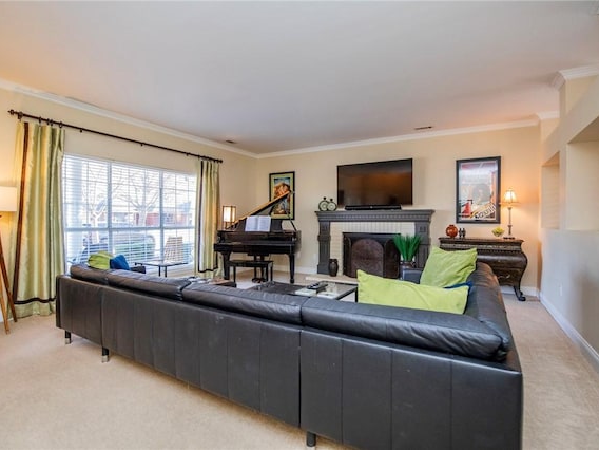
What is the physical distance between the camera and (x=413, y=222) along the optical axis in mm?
5697

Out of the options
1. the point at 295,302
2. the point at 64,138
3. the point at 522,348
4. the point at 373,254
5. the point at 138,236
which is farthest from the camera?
the point at 373,254

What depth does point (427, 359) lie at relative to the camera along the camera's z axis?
52.1 inches

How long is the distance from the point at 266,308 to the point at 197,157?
472 cm

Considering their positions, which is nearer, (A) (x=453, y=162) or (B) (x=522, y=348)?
(B) (x=522, y=348)

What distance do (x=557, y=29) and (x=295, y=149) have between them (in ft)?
15.4

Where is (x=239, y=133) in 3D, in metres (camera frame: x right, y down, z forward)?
(-1.04, -1.58, 5.56)

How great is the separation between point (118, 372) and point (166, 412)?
2.36ft

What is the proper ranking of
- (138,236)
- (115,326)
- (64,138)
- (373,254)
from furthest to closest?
(373,254)
(138,236)
(64,138)
(115,326)

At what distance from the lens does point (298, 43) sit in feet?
9.02

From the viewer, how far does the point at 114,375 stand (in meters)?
2.34

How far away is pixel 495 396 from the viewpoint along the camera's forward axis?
3.98 feet

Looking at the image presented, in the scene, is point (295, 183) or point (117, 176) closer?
point (117, 176)

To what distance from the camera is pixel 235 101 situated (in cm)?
407

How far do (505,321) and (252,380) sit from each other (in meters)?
1.26

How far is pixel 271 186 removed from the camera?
721cm

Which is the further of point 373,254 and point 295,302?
point 373,254

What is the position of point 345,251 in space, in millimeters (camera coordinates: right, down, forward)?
(872, 518, 6286)

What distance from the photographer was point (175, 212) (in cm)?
553

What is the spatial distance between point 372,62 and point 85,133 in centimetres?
372

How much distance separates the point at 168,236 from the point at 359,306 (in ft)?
15.1

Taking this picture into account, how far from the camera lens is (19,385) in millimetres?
2183

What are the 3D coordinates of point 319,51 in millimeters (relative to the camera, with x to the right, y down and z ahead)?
(168, -1542, 2890)
